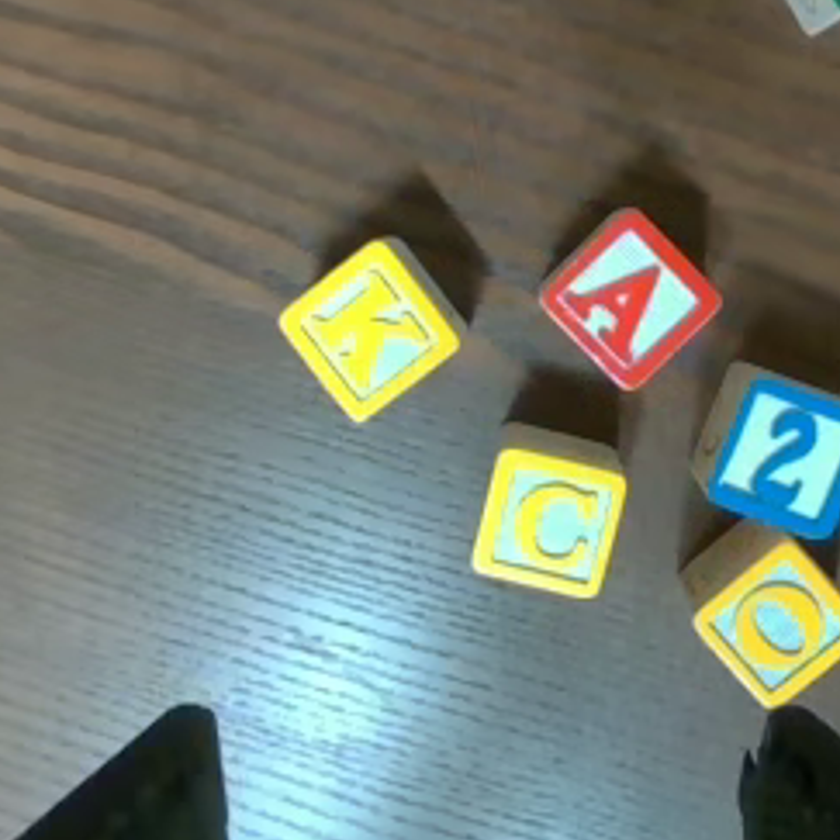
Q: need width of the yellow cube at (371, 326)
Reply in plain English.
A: Best guess: 0.033 m.
